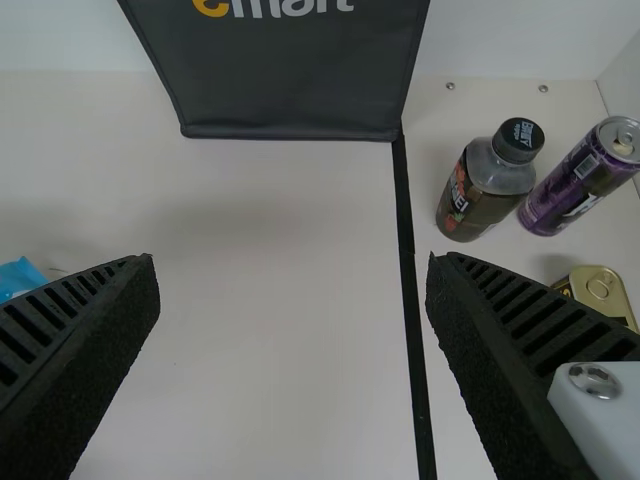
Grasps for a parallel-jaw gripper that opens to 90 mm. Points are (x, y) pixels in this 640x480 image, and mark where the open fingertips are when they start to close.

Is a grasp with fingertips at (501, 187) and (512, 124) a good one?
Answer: Yes

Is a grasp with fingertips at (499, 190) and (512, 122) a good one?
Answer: Yes

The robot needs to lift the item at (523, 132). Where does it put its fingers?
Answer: [[461, 149], [551, 179]]

